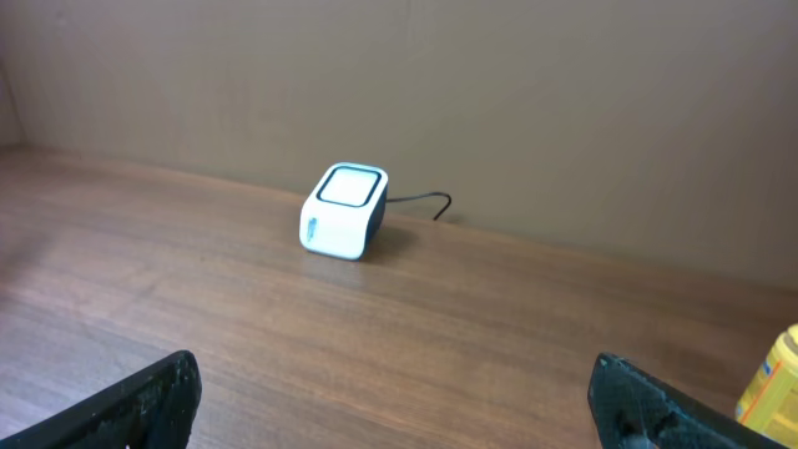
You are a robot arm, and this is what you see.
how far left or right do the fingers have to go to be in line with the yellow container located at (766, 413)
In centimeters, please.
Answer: right by 28.0
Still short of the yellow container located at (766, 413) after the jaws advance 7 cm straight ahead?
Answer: Yep
